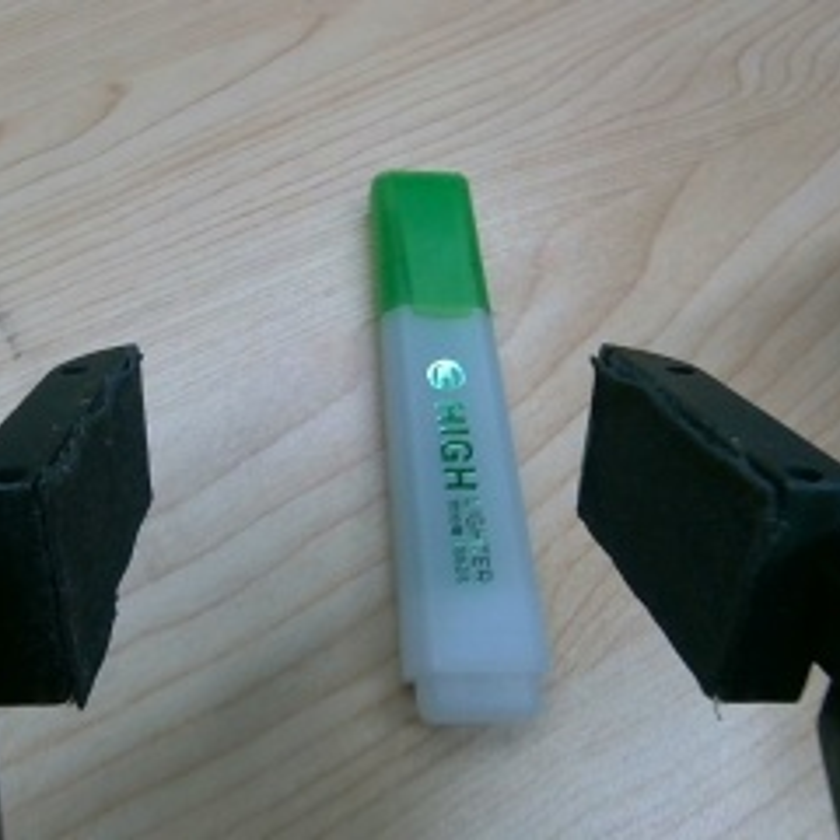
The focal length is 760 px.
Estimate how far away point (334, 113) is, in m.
0.203
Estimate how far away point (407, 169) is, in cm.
19.6
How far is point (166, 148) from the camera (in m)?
0.194
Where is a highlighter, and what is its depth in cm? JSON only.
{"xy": [470, 631], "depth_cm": 12.9}
